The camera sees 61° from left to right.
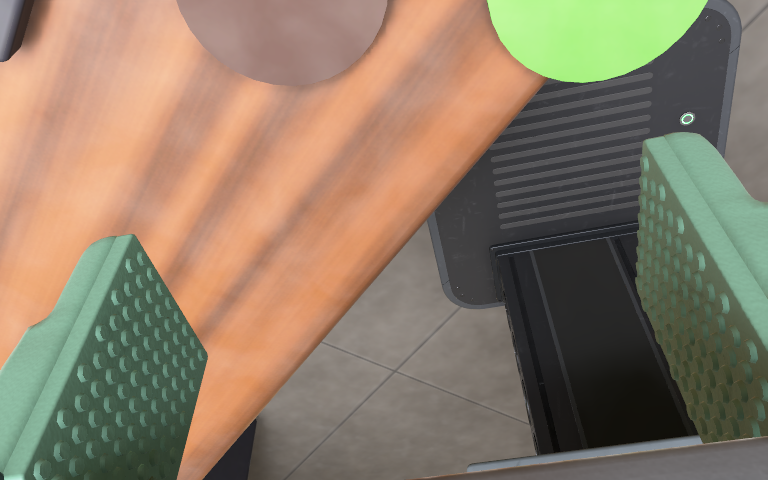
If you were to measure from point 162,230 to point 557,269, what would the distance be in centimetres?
74.6

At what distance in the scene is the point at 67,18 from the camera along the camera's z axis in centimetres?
30.7

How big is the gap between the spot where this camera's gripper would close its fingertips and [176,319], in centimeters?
4.8

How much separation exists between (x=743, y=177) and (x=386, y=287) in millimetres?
774

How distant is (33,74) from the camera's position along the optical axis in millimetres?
325

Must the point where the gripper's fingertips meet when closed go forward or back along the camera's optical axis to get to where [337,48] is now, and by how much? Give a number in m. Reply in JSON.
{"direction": "forward", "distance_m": 0.176}

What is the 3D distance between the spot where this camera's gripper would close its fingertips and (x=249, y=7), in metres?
0.21

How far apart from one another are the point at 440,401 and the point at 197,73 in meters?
1.56

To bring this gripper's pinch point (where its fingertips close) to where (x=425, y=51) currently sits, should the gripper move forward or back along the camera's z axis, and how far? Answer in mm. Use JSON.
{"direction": "forward", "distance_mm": 188}

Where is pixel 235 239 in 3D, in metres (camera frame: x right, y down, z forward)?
(-0.091, 0.000, 0.397)

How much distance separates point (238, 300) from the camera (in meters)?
0.43

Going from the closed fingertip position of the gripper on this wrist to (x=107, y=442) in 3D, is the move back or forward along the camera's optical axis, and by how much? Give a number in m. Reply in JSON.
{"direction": "back", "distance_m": 0.025}

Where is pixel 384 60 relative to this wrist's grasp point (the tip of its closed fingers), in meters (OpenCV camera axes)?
(-0.002, -0.093, 0.191)

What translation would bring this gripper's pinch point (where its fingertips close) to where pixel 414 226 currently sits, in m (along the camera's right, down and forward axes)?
(0.016, -0.012, 0.261)

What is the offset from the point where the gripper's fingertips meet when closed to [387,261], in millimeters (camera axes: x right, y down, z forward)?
(0, 9, 280)

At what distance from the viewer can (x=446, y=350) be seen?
1634 mm

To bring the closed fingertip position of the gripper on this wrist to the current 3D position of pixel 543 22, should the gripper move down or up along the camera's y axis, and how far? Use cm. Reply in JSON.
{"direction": "up", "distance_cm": 10.6}

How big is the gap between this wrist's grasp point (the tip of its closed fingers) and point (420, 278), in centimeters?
134.5

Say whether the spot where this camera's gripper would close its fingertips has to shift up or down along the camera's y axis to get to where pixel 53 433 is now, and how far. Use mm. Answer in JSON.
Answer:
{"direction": "down", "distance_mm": 24}

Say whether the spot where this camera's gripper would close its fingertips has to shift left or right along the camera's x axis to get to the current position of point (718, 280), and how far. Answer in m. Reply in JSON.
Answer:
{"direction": "right", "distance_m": 0.043}
